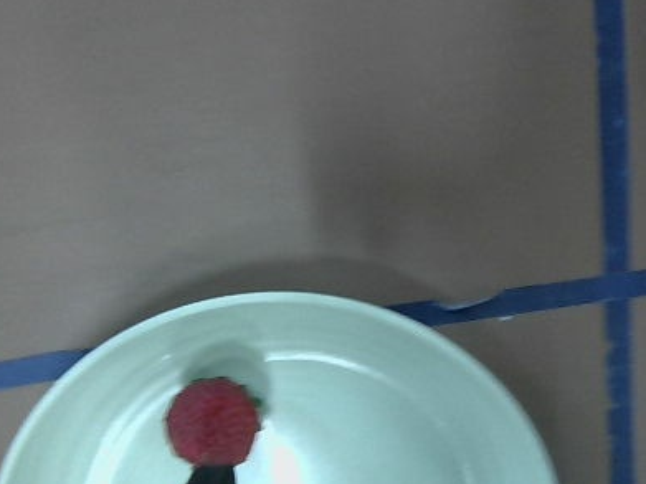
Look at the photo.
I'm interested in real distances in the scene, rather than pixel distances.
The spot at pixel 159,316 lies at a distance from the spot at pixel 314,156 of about 3 inches.
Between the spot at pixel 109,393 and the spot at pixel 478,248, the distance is 5 inches.
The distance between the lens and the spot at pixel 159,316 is 10 inches.
